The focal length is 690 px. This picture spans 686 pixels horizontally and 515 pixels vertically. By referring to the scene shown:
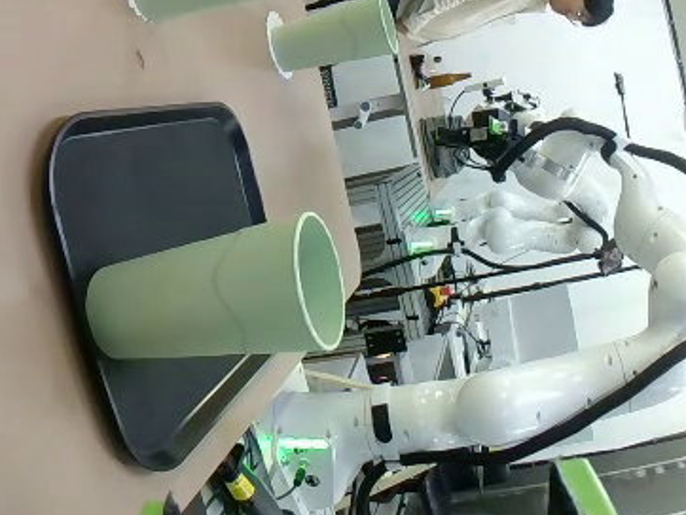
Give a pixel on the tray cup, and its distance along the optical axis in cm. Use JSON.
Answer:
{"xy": [216, 296], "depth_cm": 39.7}

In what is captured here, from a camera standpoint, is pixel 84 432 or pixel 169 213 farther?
pixel 169 213

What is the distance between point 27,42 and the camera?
0.40 metres

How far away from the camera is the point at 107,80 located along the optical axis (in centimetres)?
50.1

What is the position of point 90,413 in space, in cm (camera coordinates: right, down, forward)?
(-16.6, 10.3, 42.3)

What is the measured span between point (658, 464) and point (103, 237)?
3.87 m

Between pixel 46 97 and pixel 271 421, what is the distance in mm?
650

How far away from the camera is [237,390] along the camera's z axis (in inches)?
24.25

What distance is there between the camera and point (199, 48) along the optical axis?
680 mm

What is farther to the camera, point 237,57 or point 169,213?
point 237,57

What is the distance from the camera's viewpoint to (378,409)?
3.042ft

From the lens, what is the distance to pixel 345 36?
87.1 cm

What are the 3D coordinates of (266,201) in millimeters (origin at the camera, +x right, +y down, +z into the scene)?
(-92, -66, 815)

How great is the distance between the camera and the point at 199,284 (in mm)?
402

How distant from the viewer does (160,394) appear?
0.50 metres

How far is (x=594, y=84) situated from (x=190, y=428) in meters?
3.19

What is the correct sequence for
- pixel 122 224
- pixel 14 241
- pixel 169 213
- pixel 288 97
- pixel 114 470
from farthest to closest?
pixel 288 97 → pixel 169 213 → pixel 122 224 → pixel 114 470 → pixel 14 241

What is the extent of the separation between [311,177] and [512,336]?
160.3 centimetres
